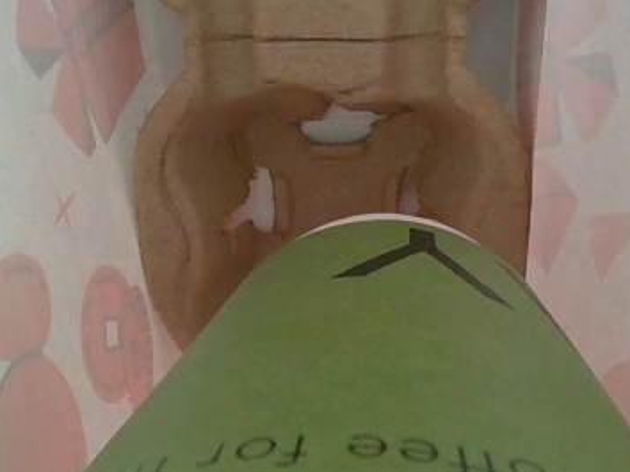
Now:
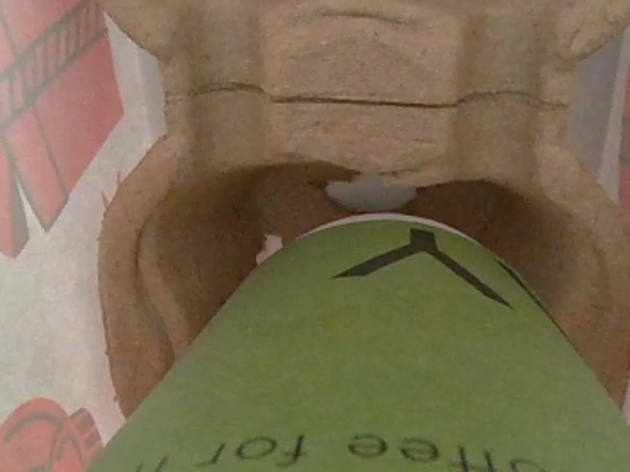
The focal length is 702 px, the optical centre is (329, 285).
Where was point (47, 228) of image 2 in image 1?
[106, 140]
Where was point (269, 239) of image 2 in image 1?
[259, 171]
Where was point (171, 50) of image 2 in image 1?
[188, 8]
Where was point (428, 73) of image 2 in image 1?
[367, 17]
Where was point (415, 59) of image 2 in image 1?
[358, 7]
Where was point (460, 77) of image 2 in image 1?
[389, 20]
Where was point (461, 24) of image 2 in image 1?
out of view
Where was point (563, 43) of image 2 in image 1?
out of view
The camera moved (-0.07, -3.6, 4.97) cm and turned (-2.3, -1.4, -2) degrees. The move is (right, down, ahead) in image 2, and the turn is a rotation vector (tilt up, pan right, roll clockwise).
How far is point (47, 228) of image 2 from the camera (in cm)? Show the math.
Match in image 1: (106, 140)
Lens distortion: small
Corrected for the turn = (106, 140) rotated by (2.3, 1.4, 2) degrees = (128, 104)
Parallax in y = 104 − 228 = -124 px
Pixels from centre = 104 − 285 = -181 px
Depth = (focal length × move down − pixels from centre × move ahead) / parallax = (702 × (-3.6) − (-181) × 4.97) / (-124) = (-2527.2 − (-899.57)) / (-124) = -1627.63 / (-124) = 13.1 cm
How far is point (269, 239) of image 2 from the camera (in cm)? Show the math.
Match in image 1: (259, 171)
Lens distortion: small
Corrected for the turn = (259, 171) rotated by (2.3, 1.4, 2) degrees = (280, 140)
Parallax in y = 140 − 239 = -99 px
Pixels from centre = 140 − 285 = -145 px
Depth = (focal length × move down − pixels from centre × move ahead) / parallax = (702 × (-3.6) − (-145) × 4.97) / (-99) = (-2527.2 − (-720.65)) / (-99) = -1806.55 / (-99) = 18.2 cm
